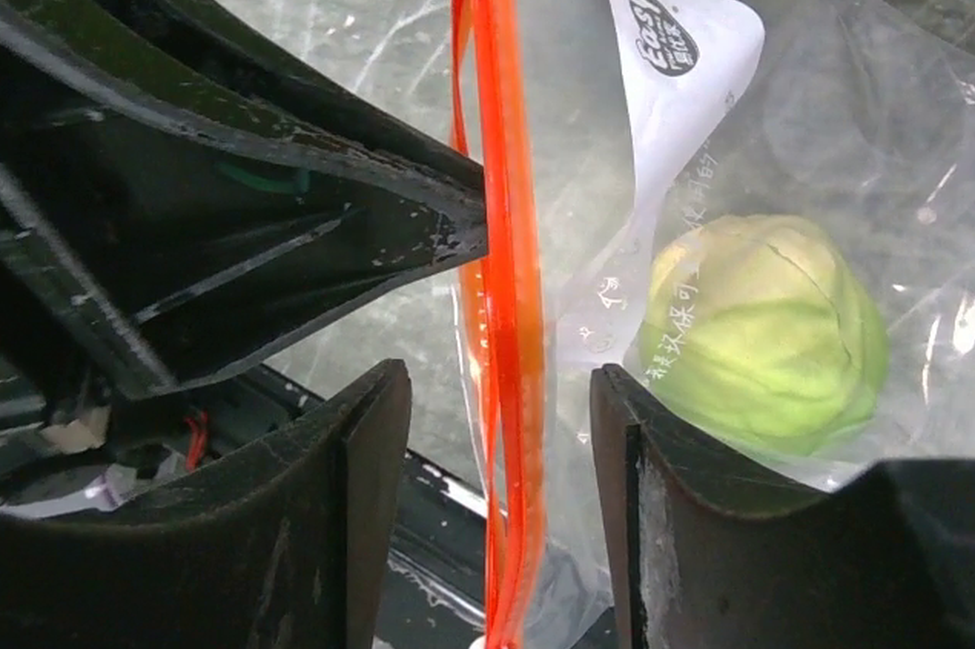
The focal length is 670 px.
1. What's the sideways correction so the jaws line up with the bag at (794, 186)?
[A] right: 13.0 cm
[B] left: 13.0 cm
[A]
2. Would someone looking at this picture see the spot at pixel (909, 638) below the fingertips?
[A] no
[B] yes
[B]
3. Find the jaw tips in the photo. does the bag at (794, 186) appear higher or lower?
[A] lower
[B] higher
[B]
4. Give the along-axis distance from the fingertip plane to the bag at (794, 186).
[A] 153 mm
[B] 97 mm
[A]
